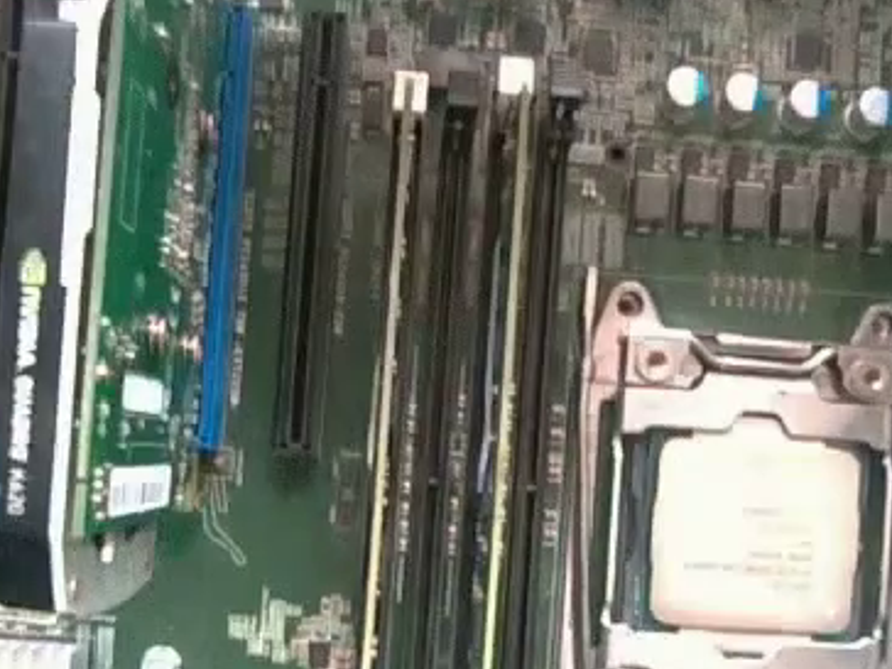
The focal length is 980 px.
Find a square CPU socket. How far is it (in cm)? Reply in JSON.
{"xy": [753, 552], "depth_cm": 20.1}
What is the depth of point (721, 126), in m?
0.208
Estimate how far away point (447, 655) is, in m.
0.203
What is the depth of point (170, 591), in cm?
20.2
